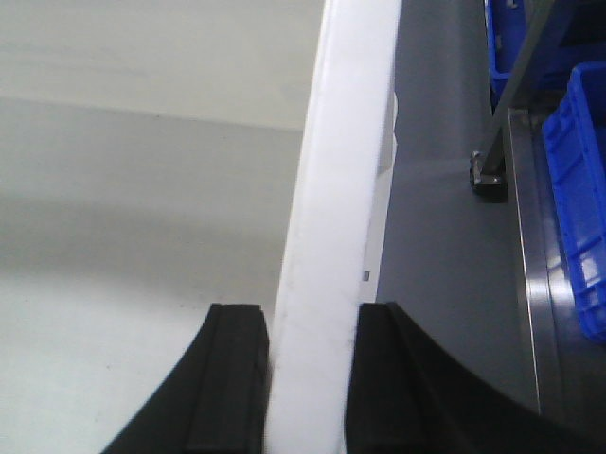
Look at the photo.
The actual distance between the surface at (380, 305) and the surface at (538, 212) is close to 84.5 cm.
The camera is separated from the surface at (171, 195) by 33.2 cm.
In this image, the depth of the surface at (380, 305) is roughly 10.3 cm.
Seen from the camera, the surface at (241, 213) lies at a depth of 33.1 cm.
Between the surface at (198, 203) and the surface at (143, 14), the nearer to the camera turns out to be the surface at (143, 14).
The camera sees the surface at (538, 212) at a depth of 84.5 cm.
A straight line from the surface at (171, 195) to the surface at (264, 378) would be 26.0 cm long.
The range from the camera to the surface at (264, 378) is 9.0 cm.
